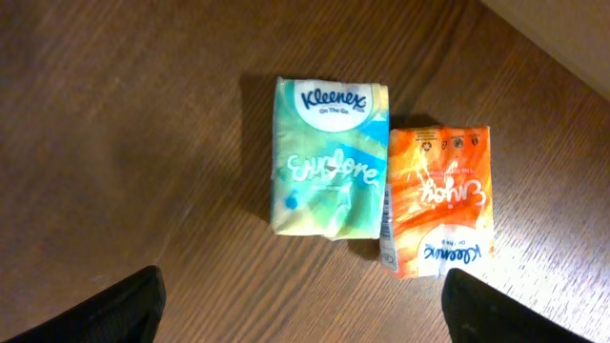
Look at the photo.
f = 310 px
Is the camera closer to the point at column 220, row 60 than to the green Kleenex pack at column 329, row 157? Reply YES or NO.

NO.

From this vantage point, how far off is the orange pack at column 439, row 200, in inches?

5.8

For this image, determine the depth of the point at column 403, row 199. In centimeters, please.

14.7

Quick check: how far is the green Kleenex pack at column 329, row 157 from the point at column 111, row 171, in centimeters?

11.6

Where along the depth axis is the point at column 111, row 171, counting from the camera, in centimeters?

16.3

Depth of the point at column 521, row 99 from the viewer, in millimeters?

185

